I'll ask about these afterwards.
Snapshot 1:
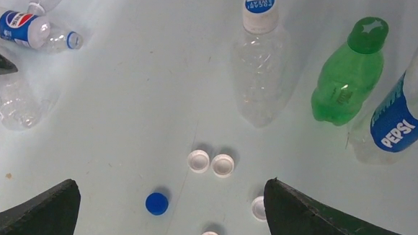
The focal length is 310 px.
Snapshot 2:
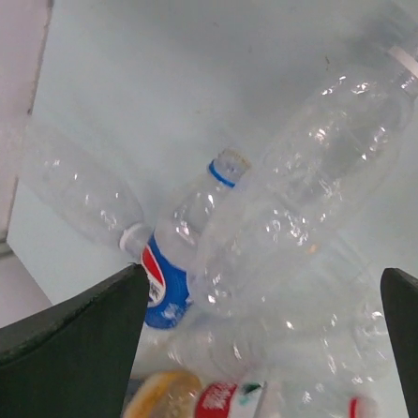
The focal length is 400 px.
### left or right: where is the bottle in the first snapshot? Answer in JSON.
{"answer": "right"}

